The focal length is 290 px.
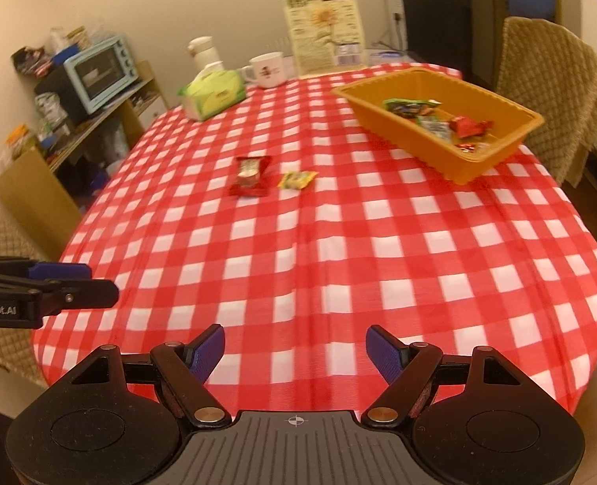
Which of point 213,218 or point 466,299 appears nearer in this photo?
point 466,299

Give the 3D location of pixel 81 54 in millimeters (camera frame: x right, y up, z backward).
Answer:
(-917, 828, -809)

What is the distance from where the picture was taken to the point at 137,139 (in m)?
1.212

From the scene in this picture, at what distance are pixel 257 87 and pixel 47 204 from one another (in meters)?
0.826

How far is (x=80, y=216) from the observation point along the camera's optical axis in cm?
81.3

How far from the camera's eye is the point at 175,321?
10.78 inches

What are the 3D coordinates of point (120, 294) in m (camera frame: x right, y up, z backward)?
(-0.218, -0.061, -0.311)

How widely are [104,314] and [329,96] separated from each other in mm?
565

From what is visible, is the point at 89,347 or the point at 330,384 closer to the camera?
the point at 330,384

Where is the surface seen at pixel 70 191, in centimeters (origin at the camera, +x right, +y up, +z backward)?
(-100.5, 24.3, -100.8)

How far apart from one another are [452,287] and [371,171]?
189 mm

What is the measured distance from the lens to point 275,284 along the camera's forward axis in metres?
0.279

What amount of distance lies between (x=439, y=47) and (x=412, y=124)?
3.073 ft

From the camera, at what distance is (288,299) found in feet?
0.867

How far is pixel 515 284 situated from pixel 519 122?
0.275 metres

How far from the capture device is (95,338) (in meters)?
0.275

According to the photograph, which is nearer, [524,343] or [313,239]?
[524,343]

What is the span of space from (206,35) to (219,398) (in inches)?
60.04

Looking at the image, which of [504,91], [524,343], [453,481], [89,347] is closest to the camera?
[453,481]

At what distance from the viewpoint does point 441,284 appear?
0.243 meters

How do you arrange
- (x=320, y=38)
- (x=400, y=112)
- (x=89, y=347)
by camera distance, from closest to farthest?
(x=89, y=347) < (x=400, y=112) < (x=320, y=38)

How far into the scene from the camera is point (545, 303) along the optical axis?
0.199m

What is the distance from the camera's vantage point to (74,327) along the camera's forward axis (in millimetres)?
293
